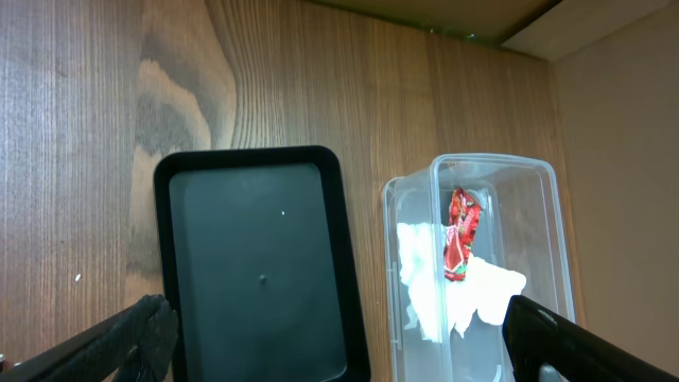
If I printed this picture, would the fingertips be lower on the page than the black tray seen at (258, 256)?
yes
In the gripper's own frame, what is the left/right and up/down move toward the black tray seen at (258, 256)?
8.8 centimetres to the left, 15.6 centimetres down
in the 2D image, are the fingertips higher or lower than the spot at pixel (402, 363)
higher
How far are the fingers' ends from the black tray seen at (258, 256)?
approx 29.5 centimetres
